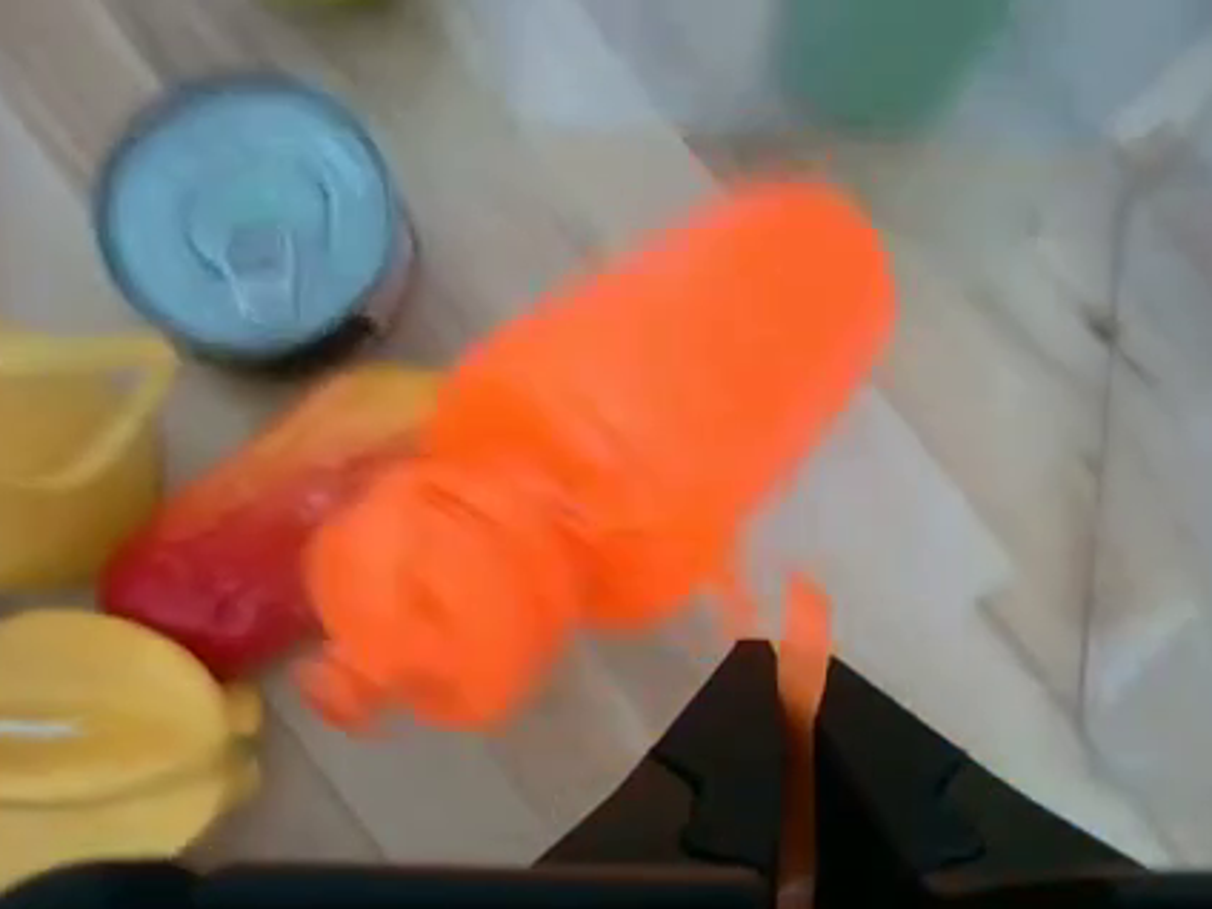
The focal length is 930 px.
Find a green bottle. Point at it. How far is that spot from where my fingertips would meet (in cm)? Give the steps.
Where the fingertips would meet: at (778, 674), depth ≈ 10.9 cm
Green bottle: at (876, 55), depth ≈ 33.0 cm
Ahead = object depth - fingertip depth = 33.0 - 10.9 = 22.1 cm
Right of the fingertips ≈ 5.7 cm
Down from the fingertips ≈ -18.3 cm
Distance = √(ahead² + right² + down²) = √(22.1² + 5.7² + (-18.3)²) = 29.3 cm
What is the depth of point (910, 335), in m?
0.32
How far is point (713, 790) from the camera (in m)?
0.07
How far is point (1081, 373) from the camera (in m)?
0.33
